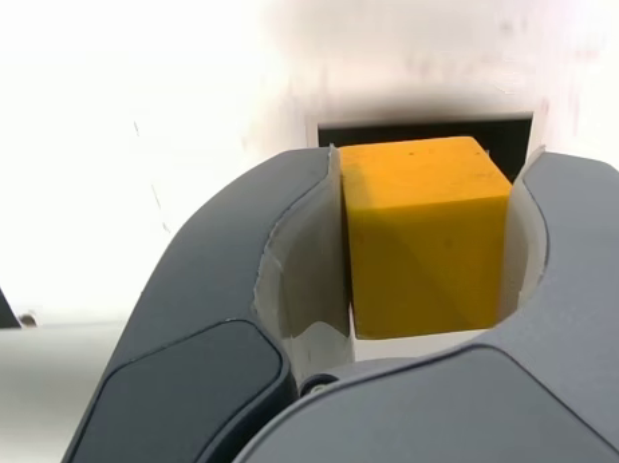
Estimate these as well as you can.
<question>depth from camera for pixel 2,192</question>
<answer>24.9 cm.</answer>
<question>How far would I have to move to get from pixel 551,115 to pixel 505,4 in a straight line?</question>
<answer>5.7 cm.</answer>
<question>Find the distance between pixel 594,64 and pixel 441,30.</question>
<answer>7.1 cm.</answer>
